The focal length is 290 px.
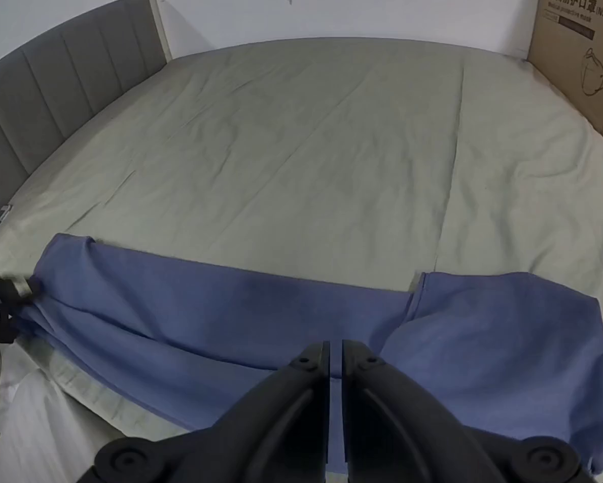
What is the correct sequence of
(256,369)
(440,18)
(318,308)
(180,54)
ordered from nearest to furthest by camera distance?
(256,369) < (318,308) < (440,18) < (180,54)

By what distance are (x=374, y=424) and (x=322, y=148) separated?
38.0 centimetres

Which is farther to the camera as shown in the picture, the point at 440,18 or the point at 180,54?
the point at 180,54

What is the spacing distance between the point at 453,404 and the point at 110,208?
0.494m

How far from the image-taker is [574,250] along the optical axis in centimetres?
23.3

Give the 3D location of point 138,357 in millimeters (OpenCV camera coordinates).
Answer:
(-150, 106, 225)

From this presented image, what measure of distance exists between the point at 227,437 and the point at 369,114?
0.496m

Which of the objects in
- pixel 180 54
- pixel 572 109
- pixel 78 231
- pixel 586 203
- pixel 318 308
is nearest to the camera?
pixel 318 308

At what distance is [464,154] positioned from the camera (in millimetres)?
359

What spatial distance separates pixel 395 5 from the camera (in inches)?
29.39

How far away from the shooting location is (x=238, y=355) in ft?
0.741

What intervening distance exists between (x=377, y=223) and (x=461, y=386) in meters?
0.184

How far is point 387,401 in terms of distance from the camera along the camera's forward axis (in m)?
0.069

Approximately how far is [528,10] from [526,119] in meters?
0.702

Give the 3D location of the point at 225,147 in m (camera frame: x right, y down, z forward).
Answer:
(-0.125, -0.149, 0.442)

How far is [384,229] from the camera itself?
0.296 m

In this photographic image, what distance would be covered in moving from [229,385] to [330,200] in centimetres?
22.5

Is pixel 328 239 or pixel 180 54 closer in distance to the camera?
pixel 328 239

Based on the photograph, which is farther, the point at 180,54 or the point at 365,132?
the point at 180,54

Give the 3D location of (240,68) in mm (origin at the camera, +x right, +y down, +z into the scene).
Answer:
(-190, -497, 729)

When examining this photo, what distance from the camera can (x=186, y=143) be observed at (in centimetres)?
47.4

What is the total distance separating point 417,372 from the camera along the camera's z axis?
7.18 inches

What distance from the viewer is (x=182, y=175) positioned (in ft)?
1.348
